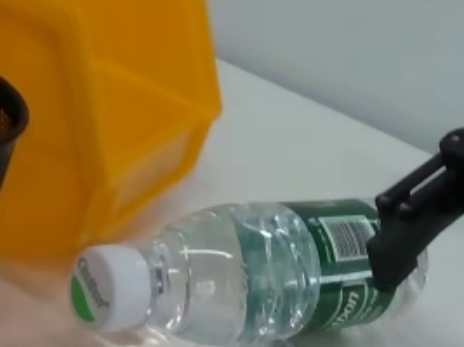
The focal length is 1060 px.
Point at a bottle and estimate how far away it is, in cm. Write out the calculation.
Location: (240, 273)
Edge pixels: (241, 203), (255, 343)
Apparent size = √((255 − 241)² + (343 − 203)²) = 141 px
True size ≈ 5.7 cm
Distance = focal length × true size ÷ apparent size = 1060 × 5.7 ÷ 141 = 42.9 cm
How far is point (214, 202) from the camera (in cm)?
57.9
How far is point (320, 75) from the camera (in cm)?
85.0
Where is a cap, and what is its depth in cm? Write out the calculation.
Location: (112, 281)
Edge pixels: (112, 245), (112, 330)
Apparent size = 330 − 245 = 85 px
True size ≈ 3.1 cm
Distance = focal length × true size ÷ apparent size = 1060 × 3.1 ÷ 85 = 38.7 cm
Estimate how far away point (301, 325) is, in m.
0.44
